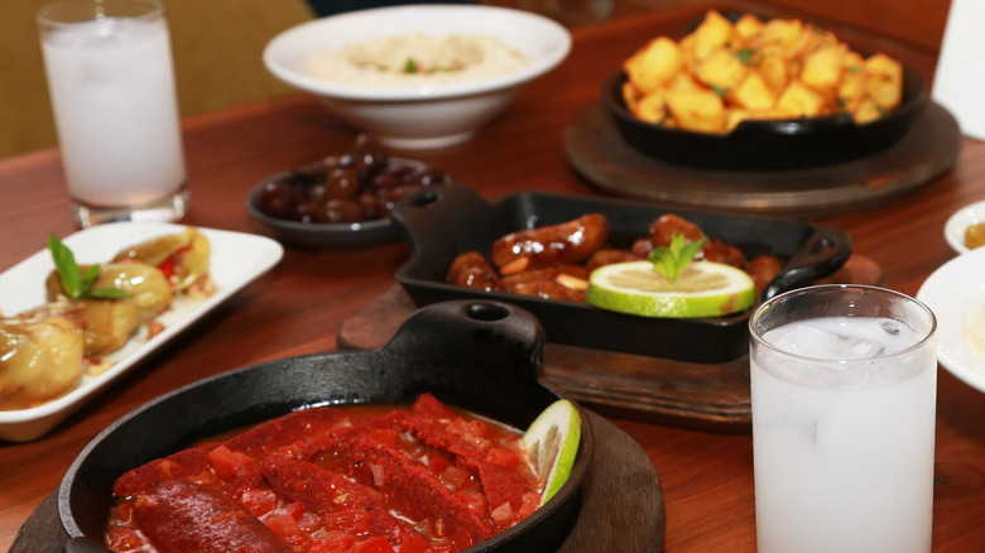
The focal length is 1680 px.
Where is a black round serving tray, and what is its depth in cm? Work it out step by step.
Position in the image: (769, 134)
Edges: (623, 136), (911, 124)
Span in the image = sqrt((911 - 623)**2 + (136 - 124)**2) = 288 px
Physical span ~ 13.3 cm
Distance = focal length * physical span / span in the image = 1680 * 13.3 / 288 = 77.6 cm
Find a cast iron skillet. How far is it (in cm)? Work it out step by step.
Position in the image: (626, 222)
Edges: (399, 230), (831, 272)
Span in the image = sqrt((831 - 399)**2 + (272 - 230)**2) = 434 px
Physical span ~ 17.3 cm
Distance = focal length * physical span / span in the image = 1680 * 17.3 / 434 = 67.0 cm
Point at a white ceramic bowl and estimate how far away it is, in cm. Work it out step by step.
Position in the image: (418, 101)
Edges: (274, 73), (567, 53)
Span in the image = sqrt((567 - 274)**2 + (73 - 53)**2) = 294 px
Physical span ~ 15.2 cm
Distance = focal length * physical span / span in the image = 1680 * 15.2 / 294 = 86.9 cm
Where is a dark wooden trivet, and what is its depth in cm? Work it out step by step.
Position in the image: (619, 370)
Edges: (339, 344), (880, 283)
Span in the image = sqrt((880 - 339)**2 + (344 - 283)**2) = 544 px
Physical span ~ 19.6 cm
Distance = focal length * physical span / span in the image = 1680 * 19.6 / 544 = 60.5 cm
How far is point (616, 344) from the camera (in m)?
0.623
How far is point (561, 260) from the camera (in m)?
0.668
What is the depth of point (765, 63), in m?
0.794
